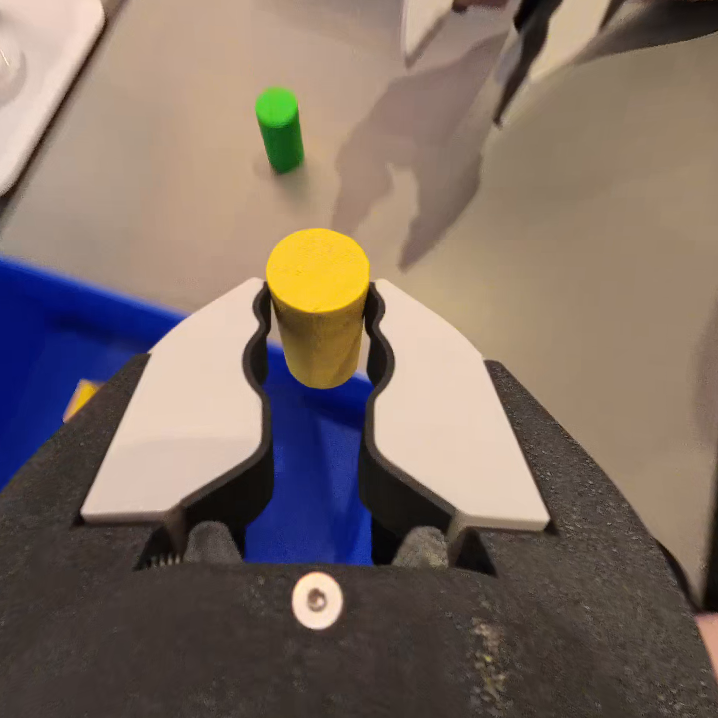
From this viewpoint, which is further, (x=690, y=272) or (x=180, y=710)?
(x=690, y=272)

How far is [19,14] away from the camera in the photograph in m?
0.330

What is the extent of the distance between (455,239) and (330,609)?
0.316 meters

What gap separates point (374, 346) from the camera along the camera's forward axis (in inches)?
4.07

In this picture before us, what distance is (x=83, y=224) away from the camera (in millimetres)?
318

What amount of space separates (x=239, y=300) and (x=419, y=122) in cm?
31.2

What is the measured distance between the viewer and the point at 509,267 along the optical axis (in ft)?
1.088

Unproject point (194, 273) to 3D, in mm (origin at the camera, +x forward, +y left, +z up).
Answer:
(319, 134, 71)

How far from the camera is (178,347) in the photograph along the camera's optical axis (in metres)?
0.092

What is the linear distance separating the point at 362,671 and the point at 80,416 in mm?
63

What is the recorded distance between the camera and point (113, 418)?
0.075m

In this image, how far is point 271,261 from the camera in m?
0.115

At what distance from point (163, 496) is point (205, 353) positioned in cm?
3.5

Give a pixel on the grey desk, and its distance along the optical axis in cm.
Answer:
(577, 243), 33.6 cm

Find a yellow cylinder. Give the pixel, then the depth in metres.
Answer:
(319,305), 0.112 metres

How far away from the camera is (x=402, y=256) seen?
0.329 m

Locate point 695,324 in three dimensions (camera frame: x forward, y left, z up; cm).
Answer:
(33.2, -24.7, 3.1)

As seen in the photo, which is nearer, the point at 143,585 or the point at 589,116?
the point at 143,585

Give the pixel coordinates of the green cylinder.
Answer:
[279,129]
